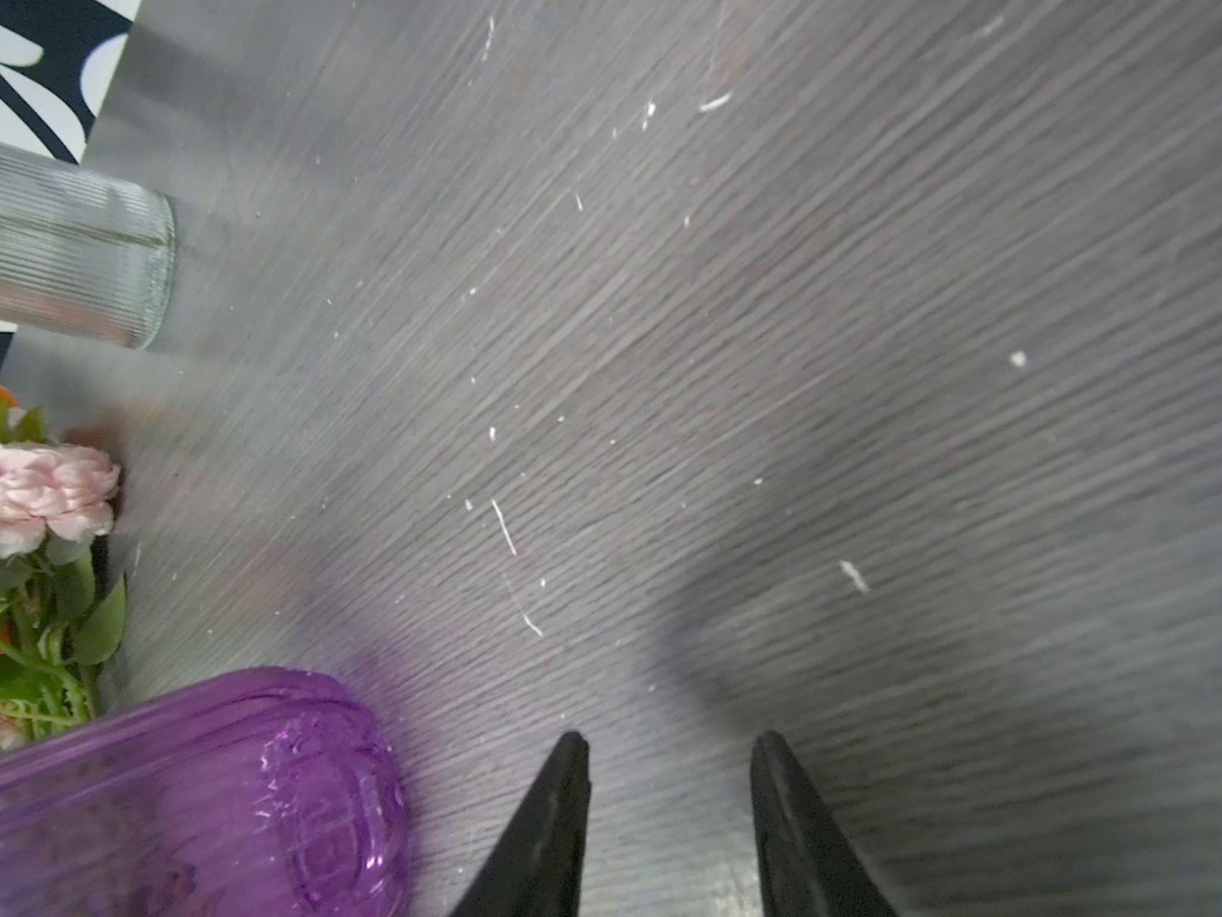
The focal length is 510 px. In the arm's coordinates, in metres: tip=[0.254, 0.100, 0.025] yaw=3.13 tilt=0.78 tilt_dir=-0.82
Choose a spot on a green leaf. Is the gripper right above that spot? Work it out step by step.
Green leaf: pixel (97, 641)
Spot straight below the gripper: (713, 726)
Offset right in the image ≈ -0.408 m
Offset up in the image ≈ -0.035 m (measured in the arm's xy plane; from this camera angle, the point appears above the landing spot)
Image right, in the arm's axes = (cos(yaw), sin(yaw)) = (cos(3.13), sin(3.13)) = (-1.000, 0.012)
Image up, in the arm's axes = (-sin(yaw), cos(yaw)) = (-0.012, -1.000)
Move = offset right · image right + offset up · image up = -0.408 · (-1.000, 0.012) + (-0.035) · (-0.012, -1.000) = (0.408, 0.030) m
New position = tip + move = (0.254, 0.100) + (0.408, 0.030) = (0.662, 0.130) m
Length of the move = √(0.408² + 0.030²) = 0.409 m
Lined up (within 0.02 m)? 0.409 ≥ 0.02, so no
